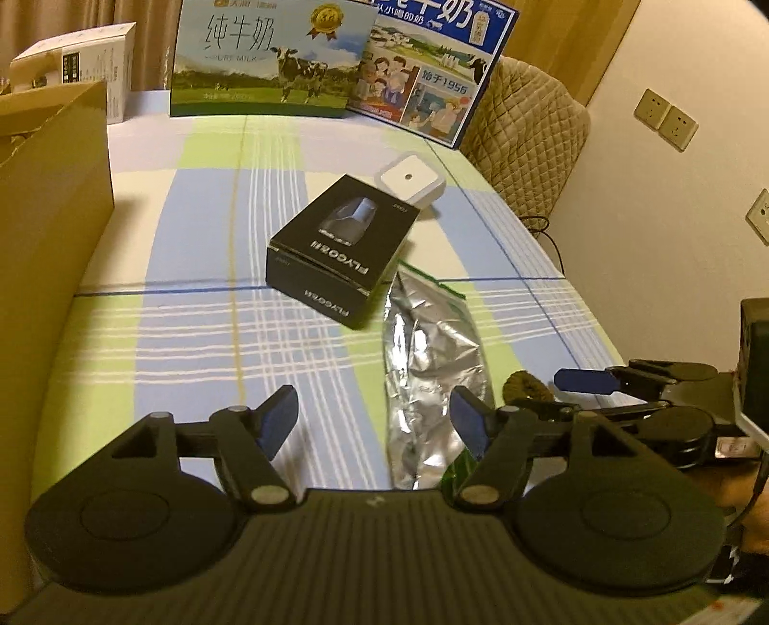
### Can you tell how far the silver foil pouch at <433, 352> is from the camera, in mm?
226 mm.

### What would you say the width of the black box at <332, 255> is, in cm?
Around 7.8 cm, I'd say.

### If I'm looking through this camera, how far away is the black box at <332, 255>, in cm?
It's 24.3 cm away.

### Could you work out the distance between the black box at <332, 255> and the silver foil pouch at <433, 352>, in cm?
About 9.4 cm.

